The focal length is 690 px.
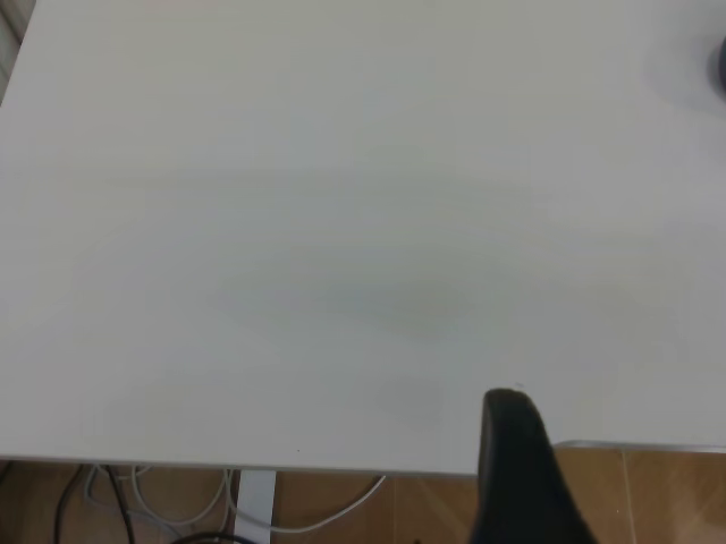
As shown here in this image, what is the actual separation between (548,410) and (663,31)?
0.368 meters

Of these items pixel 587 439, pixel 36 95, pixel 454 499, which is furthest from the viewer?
pixel 454 499

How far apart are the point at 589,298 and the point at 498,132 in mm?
160

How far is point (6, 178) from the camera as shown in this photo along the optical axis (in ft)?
1.821

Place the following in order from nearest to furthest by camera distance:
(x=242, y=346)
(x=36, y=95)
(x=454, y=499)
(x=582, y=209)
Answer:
(x=242, y=346), (x=582, y=209), (x=36, y=95), (x=454, y=499)

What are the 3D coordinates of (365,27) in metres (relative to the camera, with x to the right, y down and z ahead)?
(-0.004, -0.225, 0.622)

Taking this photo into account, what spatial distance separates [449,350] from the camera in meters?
0.490

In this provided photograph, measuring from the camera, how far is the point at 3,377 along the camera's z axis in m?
0.484

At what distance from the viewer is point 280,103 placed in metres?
0.586

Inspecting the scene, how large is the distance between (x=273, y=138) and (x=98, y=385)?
23.5cm

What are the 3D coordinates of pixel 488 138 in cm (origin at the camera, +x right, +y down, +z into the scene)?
(9.6, -11.6, 56.9)

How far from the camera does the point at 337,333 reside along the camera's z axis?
19.55 inches

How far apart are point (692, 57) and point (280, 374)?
44.4 centimetres

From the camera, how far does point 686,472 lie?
1185 mm

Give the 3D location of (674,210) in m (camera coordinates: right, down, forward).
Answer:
(0.233, -0.054, 0.539)

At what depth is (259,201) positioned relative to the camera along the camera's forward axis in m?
0.545

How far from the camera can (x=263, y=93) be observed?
590 millimetres

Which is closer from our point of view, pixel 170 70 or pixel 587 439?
pixel 587 439

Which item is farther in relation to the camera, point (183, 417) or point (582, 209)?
point (582, 209)

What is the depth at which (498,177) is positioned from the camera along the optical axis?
0.553m

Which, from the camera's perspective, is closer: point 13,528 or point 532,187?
point 532,187

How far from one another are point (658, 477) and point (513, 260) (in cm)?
83.7

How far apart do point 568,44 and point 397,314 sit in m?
0.298
